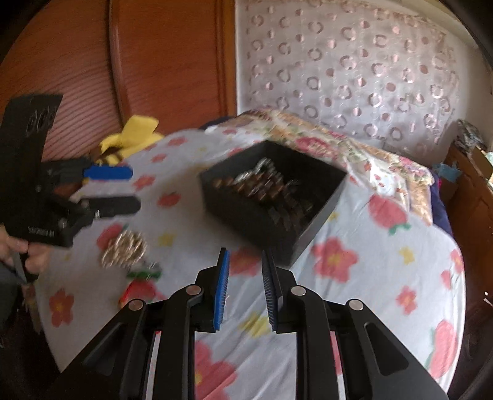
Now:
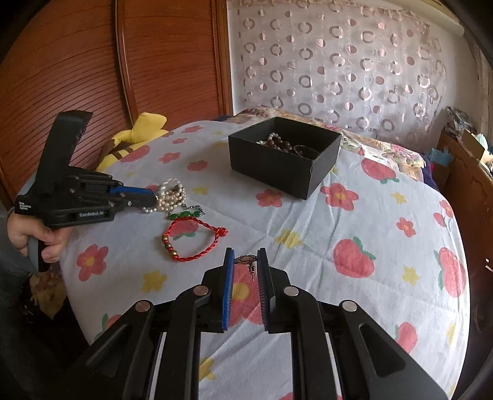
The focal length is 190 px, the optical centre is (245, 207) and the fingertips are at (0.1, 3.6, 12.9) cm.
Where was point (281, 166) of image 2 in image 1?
[260, 228]
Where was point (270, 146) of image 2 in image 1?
[255, 183]
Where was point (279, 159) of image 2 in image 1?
[257, 221]
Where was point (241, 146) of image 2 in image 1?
[213, 193]
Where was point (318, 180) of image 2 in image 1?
[310, 237]
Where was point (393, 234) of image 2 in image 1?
[390, 314]
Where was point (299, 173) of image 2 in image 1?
[282, 238]
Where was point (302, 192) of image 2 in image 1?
[284, 258]
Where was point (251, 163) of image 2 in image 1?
[225, 214]
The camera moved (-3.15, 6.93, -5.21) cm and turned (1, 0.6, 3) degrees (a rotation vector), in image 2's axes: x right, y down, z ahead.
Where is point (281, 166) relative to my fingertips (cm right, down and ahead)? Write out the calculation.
Same point in image 1: (260, 228)
Lens distortion: small
Corrected for the turn = (260, 228) rotated by (-1, -0.6, -3) degrees = (259, 231)
Parallax in y = 231 − 166 = 65 px
Pixels from centre = 231 − 207 = 24 px
Depth = (focal length × move down − pixels from centre × move ahead) / parallax = (190 × 6.93 − 24 × (-5.21)) / 65 = (1316.7 − (-125.04)) / 65 = 1441.74 / 65 = 22.2 cm
Right of the camera = (x − centre x) × depth / focal length = (281 − 245) × 22.2 / 190 = 4.2 cm
Down from the camera = (y − centre y) × depth / focal length = (166 − 207) × 22.2 / 190 = -4.8 cm
From the fingertips = (right, down, depth) − fingertips = (4.2, -4.8, 22.2) − (0.1, 3.6, 12.9) = (4.1, -8.4, 9.3) cm
Between the fingers? no
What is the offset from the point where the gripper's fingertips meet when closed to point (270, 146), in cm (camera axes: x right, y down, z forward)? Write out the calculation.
Same point in image 1: (255, 183)
Lens distortion: too large to triangulate
Depth by eye ≈ 29.1 cm
Right of the camera ≈ 4.0 cm
Down from the camera ≈ -9.9 cm
From the fingertips = (right, down, depth) − fingertips = (4.0, -9.9, 29.1) − (0.1, 3.6, 12.9) = (3.9, -13.5, 16.2) cm
Between the fingers? no
